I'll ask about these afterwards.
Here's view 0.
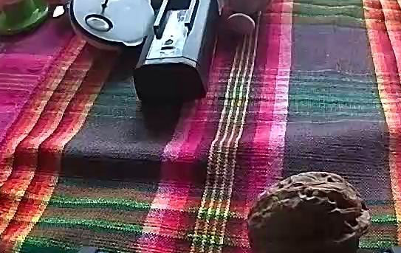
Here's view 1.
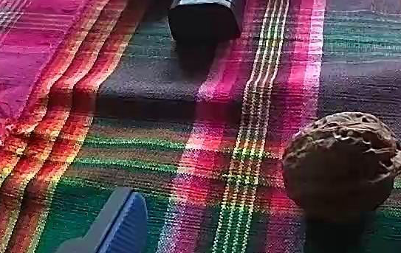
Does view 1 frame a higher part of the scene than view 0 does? no
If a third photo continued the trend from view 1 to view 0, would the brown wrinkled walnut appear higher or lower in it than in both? lower
